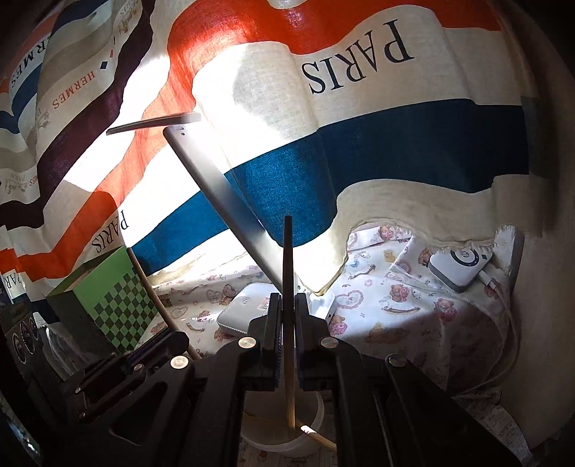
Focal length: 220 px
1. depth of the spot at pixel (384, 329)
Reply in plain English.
195 mm or so.
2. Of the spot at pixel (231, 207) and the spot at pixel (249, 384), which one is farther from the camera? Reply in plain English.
The spot at pixel (231, 207) is the more distant one.
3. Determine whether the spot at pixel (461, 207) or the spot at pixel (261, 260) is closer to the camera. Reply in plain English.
The spot at pixel (461, 207) is closer to the camera.
